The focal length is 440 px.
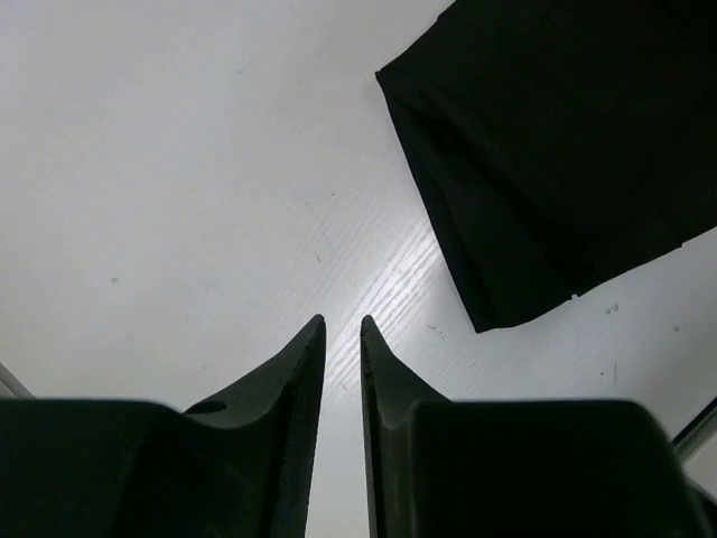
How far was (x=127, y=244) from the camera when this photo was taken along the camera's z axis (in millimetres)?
387

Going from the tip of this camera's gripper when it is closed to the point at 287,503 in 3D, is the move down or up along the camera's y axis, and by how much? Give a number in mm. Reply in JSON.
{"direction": "down", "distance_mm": 22}

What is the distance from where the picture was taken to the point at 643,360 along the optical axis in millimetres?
294

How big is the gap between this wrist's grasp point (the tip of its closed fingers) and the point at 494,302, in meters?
0.18

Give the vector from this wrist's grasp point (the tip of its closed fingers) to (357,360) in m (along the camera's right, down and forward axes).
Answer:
(0.006, 0.051, 0.192)

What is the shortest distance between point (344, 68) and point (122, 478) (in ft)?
1.12

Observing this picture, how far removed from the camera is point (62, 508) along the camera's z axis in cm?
2.9

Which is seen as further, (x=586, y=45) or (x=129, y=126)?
(x=129, y=126)

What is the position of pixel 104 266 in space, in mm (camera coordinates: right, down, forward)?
(-229, -6, 394)

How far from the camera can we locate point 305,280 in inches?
13.71

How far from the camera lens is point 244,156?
0.35 m

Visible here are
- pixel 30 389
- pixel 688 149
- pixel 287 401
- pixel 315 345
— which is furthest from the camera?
pixel 30 389

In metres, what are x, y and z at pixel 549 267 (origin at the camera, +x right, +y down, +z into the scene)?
(0.128, -0.004, 0.294)

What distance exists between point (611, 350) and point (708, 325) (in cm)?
6.0

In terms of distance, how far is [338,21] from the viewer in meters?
0.33

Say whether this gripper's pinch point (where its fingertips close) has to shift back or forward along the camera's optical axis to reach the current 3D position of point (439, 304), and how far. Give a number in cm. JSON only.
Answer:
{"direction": "forward", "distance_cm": 17.4}

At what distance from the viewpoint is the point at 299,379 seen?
0.09 meters

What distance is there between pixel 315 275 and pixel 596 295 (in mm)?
202

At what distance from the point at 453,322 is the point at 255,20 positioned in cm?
28.0

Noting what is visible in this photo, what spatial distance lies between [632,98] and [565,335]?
0.16m

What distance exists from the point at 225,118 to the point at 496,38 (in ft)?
0.70

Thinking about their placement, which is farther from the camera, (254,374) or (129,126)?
(129,126)

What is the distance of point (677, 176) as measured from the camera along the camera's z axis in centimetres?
27.4

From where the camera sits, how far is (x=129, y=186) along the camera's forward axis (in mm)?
382

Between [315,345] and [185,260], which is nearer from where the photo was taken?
[315,345]

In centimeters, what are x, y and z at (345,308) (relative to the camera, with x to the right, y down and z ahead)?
(-1.0, 2.7, 34.1)

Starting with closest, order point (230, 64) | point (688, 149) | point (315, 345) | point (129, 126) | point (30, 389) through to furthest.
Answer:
point (315, 345)
point (688, 149)
point (230, 64)
point (129, 126)
point (30, 389)
